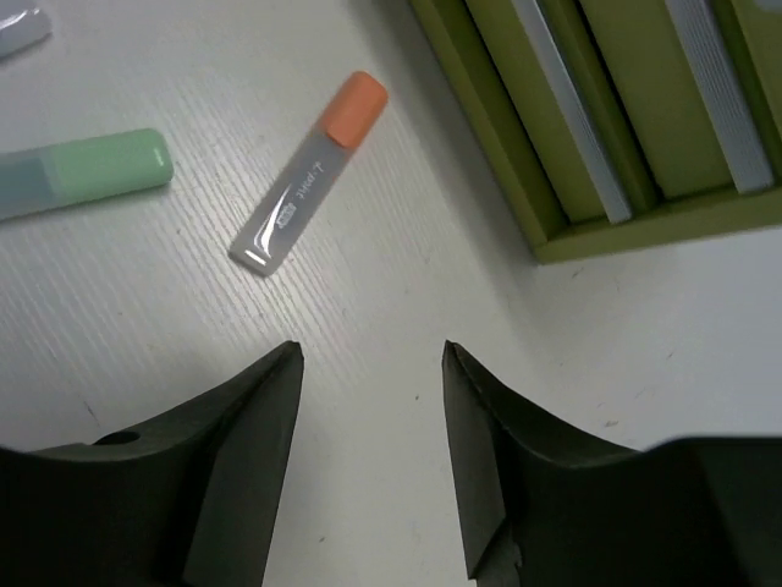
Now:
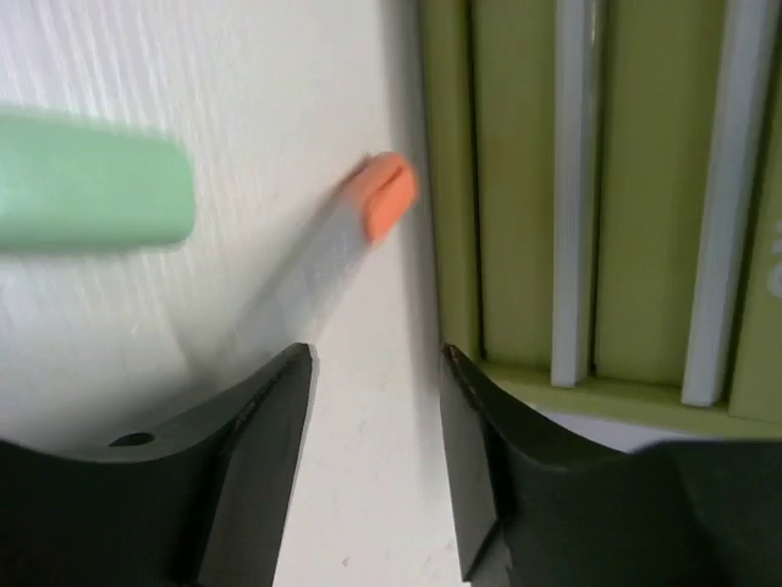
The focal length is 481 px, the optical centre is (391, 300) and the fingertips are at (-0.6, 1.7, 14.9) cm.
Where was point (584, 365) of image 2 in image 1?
[643, 194]
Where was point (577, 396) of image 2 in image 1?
[642, 224]
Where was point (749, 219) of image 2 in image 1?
out of view
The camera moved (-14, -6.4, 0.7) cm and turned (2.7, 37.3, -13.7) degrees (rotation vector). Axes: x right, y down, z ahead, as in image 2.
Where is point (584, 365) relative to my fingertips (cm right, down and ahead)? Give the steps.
In image 1: (643, 194)
Lens distortion: small
Corrected for the turn = (643, 194) rotated by (-2.7, -37.3, 13.7) degrees = (324, 248)
Shift in x = 324 - 584 = -260 px
Pixels from centre = 324 - 391 = -67 px
Depth = (focal length * move right - pixels from centre * move ahead) / shift = (481 * (-14) - (-67) * 0.7) / (-260) = (-6734 - (-46.9)) / (-260) = -6687.1 / (-260) = 25.7 cm
Right of the camera = (x - centre x) * depth / focal length = (584 - 391) * 25.7 / 481 = 10.3 cm
Down from the camera = (y - centre y) * depth / focal length = (365 - 300) * 25.7 / 481 = 3.5 cm
Offset = (right, down, depth) - fingertips = (10.3, 3.5, 25.7) - (-0.6, 1.7, 14.9) = (10.9, 1.8, 10.8) cm
Between the fingers? no
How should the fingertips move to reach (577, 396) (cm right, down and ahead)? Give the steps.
In image 1: (642, 224)
Lens distortion: small
Corrected for the turn = (642, 224) rotated by (-2.7, -37.3, 13.7) degrees = (318, 273)
Shift in x = 318 - 577 = -259 px
Pixels from centre = 318 - 391 = -73 px
Depth = (focal length * move right - pixels from centre * move ahead) / shift = (481 * (-14) - (-73) * 0.7) / (-259) = (-6734 - (-51.1)) / (-259) = -6682.9 / (-259) = 25.8 cm
Right of the camera = (x - centre x) * depth / focal length = (577 - 391) * 25.8 / 481 = 10.0 cm
Down from the camera = (y - centre y) * depth / focal length = (396 - 300) * 25.8 / 481 = 5.1 cm
Offset = (right, down, depth) - fingertips = (10.0, 5.1, 25.8) - (-0.6, 1.7, 14.9) = (10.6, 3.4, 10.9) cm
Between the fingers? no
